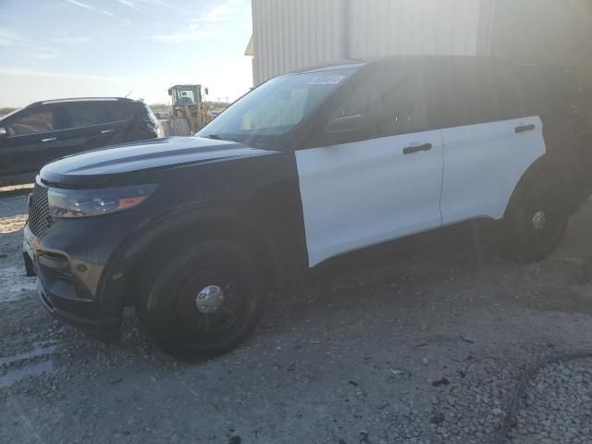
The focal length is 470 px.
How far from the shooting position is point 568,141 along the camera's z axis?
4.17m

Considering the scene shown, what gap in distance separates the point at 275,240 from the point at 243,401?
0.92m

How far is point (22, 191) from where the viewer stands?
367 inches

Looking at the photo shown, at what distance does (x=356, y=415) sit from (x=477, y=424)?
0.57 metres

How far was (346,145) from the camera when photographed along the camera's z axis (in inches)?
118

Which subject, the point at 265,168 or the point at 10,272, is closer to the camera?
the point at 265,168

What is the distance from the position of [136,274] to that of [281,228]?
34.0 inches

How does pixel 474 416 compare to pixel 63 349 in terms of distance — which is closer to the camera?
pixel 474 416

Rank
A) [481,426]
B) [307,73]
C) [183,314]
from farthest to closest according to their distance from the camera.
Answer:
[307,73] > [183,314] > [481,426]

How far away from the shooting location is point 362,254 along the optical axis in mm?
3172

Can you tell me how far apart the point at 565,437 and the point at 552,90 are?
10.2ft

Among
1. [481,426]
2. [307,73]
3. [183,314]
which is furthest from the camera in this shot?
[307,73]

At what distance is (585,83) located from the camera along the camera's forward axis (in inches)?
179

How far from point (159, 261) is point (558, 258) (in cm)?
373

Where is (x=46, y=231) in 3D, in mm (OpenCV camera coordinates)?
(-1372, 53, 2611)

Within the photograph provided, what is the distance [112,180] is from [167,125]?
17253 millimetres

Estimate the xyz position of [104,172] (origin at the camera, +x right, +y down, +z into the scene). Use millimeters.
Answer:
(-1012, -262, 2514)

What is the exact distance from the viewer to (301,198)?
9.42 feet

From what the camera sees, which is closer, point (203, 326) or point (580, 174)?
point (203, 326)

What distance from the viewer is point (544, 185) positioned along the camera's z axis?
4.06m

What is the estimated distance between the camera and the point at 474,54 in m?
5.86

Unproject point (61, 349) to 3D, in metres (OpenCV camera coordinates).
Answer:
(-1.50, 0.81, 3.03)

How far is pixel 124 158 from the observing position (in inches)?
108
